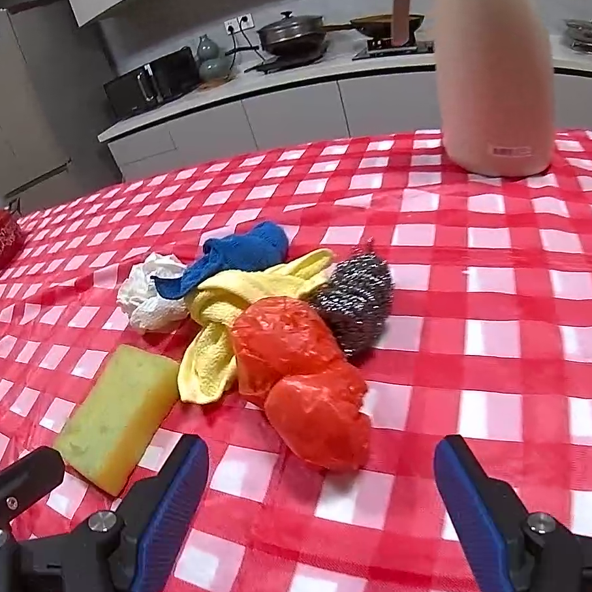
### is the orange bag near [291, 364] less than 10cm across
Yes.

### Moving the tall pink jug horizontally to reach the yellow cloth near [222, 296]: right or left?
Left.

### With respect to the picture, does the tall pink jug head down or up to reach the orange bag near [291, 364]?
Down.

